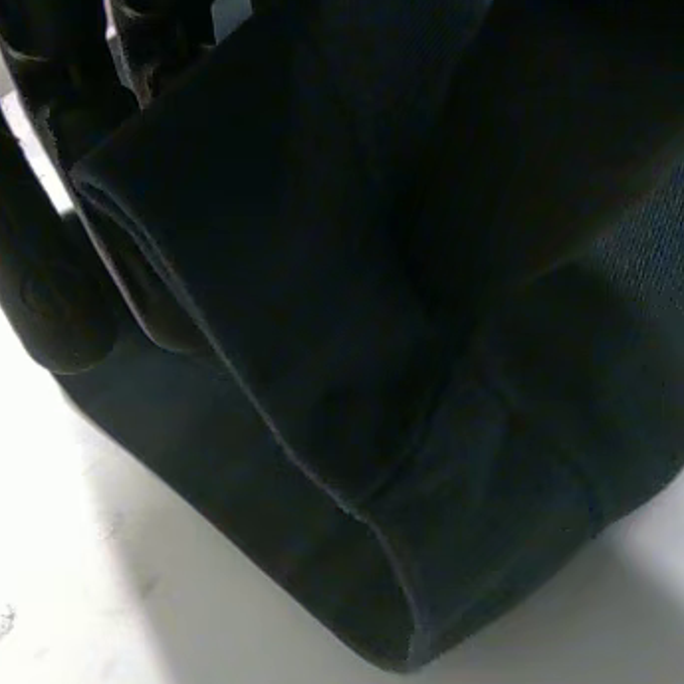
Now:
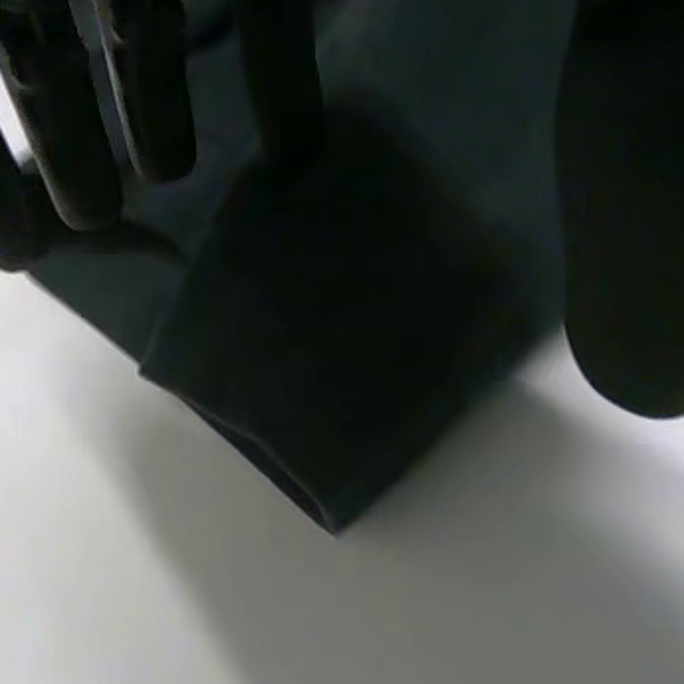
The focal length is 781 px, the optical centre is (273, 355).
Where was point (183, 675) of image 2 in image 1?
out of view
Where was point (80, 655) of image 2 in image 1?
out of view
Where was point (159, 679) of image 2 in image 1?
out of view
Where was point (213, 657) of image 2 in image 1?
out of view
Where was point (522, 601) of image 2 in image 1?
out of view
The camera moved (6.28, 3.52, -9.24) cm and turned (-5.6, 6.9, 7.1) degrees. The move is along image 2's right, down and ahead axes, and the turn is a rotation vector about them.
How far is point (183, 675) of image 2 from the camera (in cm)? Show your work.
Same point in image 1: out of view, so can't triangulate
Estimated depth ≈ 16.3 cm
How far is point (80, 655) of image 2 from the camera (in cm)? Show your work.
Same point in image 1: out of view, so can't triangulate
Estimated depth ≈ 17.6 cm
